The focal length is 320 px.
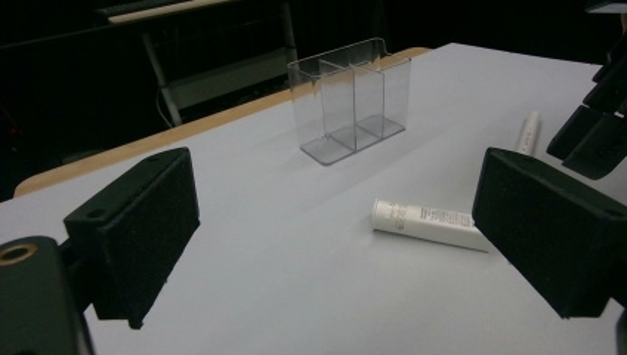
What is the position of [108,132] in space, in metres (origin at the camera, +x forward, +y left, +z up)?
(1.703, 1.094, 0.242)

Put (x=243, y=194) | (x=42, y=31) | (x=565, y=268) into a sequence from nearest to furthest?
(x=565, y=268) < (x=243, y=194) < (x=42, y=31)

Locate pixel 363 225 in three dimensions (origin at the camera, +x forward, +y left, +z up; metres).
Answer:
(0.276, -0.042, -0.041)

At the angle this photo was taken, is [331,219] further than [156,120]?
No

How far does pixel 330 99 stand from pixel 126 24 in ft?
3.09

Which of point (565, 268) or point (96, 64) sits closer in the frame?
point (565, 268)

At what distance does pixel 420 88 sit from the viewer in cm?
50.6

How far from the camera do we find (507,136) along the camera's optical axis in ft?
1.20

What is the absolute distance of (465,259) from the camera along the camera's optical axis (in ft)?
0.77

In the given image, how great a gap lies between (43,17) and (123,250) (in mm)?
1890

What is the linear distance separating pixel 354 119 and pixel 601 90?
20.2cm

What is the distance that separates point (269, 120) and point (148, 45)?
130.7 centimetres

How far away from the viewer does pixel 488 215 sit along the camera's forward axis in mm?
91

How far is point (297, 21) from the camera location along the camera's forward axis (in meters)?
2.24

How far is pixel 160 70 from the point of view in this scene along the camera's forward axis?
1.52m

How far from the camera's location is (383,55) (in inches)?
15.00

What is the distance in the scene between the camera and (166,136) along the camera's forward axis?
1.668 ft

